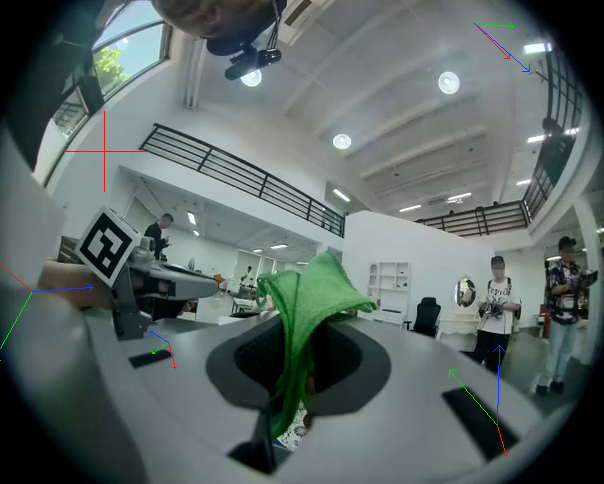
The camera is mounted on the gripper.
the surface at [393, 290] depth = 2.74 metres
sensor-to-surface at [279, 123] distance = 3.66 metres
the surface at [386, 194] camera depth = 6.12 metres
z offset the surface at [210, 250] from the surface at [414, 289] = 3.40 metres
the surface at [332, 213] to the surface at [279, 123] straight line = 3.33 metres
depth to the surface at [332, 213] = 4.52 metres
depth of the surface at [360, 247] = 3.80 metres
